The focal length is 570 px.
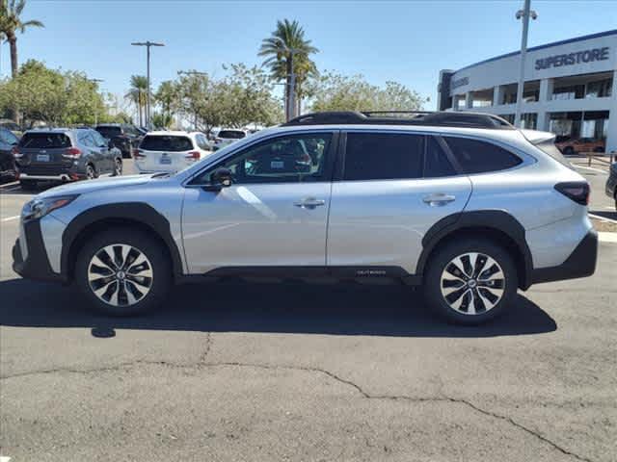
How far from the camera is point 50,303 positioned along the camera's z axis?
5.46 m

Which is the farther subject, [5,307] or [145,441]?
[5,307]

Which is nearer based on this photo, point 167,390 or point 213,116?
point 167,390

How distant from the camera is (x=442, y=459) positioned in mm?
2988

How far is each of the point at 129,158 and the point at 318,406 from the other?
93.3ft

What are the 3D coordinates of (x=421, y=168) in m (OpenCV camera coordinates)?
(0.99, -0.54, 4.93)

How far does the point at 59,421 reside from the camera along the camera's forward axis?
3.34m

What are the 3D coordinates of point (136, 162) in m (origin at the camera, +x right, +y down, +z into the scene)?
(-4.25, -1.70, 13.98)

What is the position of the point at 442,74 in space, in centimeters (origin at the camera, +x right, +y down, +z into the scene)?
(1649, -1935, 6994)

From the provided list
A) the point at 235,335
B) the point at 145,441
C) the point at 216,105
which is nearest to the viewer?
the point at 145,441

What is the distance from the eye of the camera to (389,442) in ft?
10.3

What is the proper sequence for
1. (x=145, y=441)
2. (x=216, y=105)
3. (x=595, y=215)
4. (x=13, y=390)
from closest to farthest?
(x=145, y=441), (x=13, y=390), (x=595, y=215), (x=216, y=105)

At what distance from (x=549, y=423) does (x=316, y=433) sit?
55.2 inches

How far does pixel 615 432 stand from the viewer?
3.28 metres

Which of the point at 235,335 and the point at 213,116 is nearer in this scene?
the point at 235,335

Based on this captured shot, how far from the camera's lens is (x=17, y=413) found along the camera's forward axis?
3.43 metres

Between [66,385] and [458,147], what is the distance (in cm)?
364

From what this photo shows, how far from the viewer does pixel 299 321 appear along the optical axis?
5062 millimetres

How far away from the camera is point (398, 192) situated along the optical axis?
4.80 m

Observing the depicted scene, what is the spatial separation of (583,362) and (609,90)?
4456cm

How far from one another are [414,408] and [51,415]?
2.21 m

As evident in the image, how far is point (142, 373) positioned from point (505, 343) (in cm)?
287

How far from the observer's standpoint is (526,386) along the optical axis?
152 inches
